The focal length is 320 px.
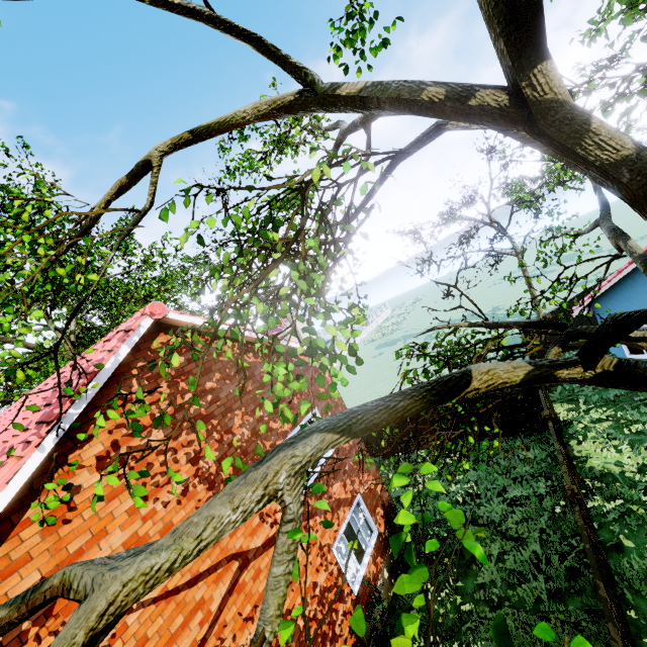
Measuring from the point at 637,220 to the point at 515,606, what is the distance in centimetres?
5720

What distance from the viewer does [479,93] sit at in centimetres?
289

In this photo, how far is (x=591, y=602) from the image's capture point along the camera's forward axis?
716 cm

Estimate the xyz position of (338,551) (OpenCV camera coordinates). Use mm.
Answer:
(388, 6039, 8570)

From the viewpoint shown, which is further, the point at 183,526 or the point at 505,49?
the point at 505,49

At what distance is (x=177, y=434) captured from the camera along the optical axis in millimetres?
6121

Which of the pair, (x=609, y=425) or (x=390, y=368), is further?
(x=390, y=368)

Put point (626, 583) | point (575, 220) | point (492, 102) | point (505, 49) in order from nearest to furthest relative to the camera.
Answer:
point (505, 49)
point (492, 102)
point (626, 583)
point (575, 220)

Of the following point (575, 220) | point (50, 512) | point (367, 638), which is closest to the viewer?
point (50, 512)

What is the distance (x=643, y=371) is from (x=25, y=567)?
7.02m

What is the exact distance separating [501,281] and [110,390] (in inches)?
2074

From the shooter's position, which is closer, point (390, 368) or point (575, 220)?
point (390, 368)

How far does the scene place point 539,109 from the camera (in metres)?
2.66

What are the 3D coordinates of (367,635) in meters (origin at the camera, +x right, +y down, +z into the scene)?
(1.11, 7.86, 8.16)

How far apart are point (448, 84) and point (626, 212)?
243 feet

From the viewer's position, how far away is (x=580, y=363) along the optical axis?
2561 mm

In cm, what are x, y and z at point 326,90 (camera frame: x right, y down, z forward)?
(3, -261, 362)

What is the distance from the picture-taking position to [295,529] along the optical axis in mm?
1653

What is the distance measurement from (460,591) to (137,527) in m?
8.50

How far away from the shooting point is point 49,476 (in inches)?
177

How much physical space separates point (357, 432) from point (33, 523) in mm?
4968

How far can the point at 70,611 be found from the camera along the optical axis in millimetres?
4199

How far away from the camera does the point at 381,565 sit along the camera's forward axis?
9578 millimetres
